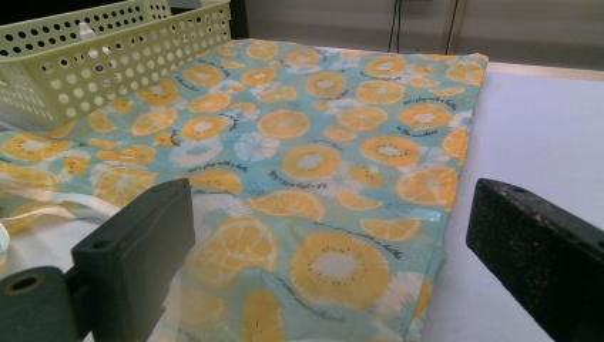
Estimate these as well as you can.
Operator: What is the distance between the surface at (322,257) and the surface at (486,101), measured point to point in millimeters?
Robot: Approximately 248 millimeters
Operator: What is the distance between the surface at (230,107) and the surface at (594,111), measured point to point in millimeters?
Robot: Approximately 344 millimeters
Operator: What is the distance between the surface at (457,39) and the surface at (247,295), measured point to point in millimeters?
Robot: Approximately 1486 millimeters
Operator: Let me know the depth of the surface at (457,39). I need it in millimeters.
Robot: Approximately 1304 millimeters
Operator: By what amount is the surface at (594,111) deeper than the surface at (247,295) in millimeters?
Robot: Approximately 123 millimeters
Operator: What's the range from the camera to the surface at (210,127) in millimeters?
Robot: Approximately 299 millimeters
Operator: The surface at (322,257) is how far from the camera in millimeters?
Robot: Approximately 149 millimeters
